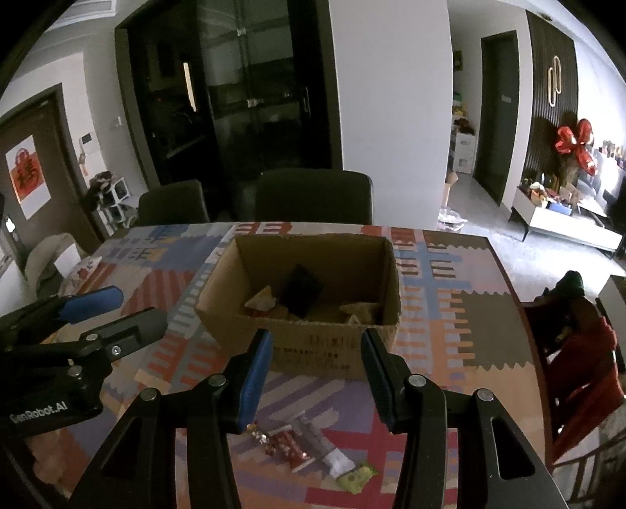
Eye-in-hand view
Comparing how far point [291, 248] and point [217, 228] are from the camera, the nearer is point [291, 248].
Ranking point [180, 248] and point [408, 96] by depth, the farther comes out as point [408, 96].
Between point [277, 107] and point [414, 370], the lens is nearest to point [414, 370].
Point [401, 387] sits 7.5 cm from the camera.
